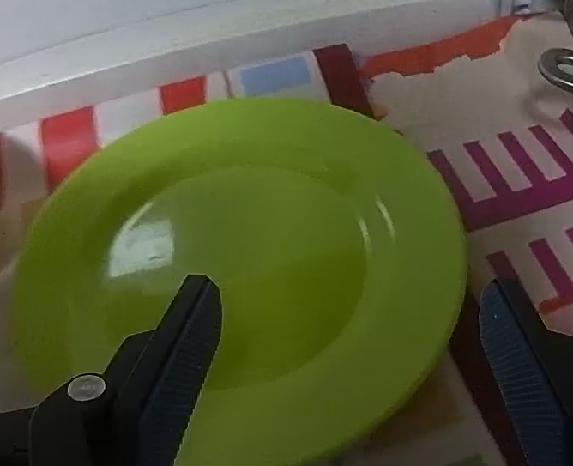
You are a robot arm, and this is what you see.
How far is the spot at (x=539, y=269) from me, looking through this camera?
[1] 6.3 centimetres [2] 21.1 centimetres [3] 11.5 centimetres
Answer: [2] 21.1 centimetres
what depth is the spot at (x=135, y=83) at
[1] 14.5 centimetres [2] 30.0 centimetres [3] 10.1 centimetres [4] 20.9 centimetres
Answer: [2] 30.0 centimetres
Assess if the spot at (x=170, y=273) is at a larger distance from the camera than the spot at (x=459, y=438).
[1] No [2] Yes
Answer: [2] Yes
